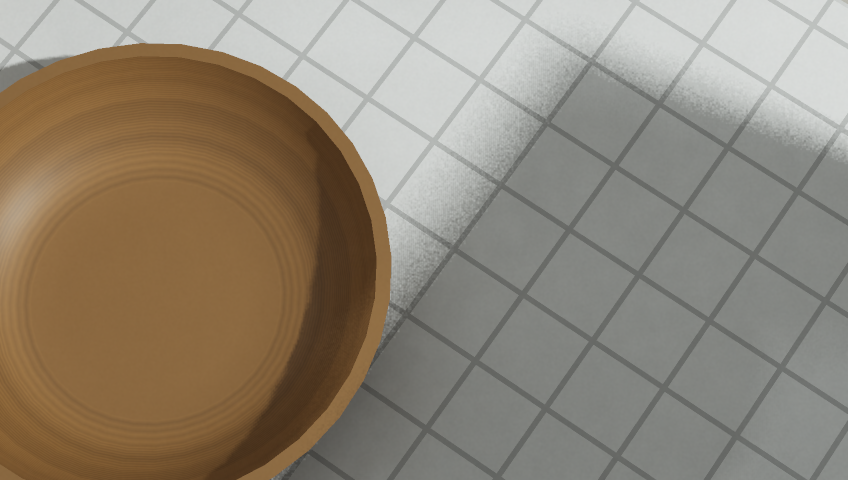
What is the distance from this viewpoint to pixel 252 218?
40.3cm

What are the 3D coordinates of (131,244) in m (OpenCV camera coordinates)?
(-0.062, 0.001, 0.401)

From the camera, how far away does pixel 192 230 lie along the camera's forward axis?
402mm

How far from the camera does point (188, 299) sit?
15.64 inches

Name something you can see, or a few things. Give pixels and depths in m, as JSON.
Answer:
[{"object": "bowl", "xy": [179, 269], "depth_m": 0.399}]

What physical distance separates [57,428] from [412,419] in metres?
0.073

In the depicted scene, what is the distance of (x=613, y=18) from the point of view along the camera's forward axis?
421mm

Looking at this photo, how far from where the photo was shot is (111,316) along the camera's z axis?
0.396m

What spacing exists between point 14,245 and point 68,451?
48mm

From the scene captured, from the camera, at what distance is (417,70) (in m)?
0.418

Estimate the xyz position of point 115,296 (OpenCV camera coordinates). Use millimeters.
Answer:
(-65, 12, 397)

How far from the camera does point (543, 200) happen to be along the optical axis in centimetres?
40.8

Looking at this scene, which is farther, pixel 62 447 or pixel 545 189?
pixel 545 189

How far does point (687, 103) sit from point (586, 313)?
0.053 metres

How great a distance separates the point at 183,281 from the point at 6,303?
0.122 feet

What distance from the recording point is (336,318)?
388 millimetres
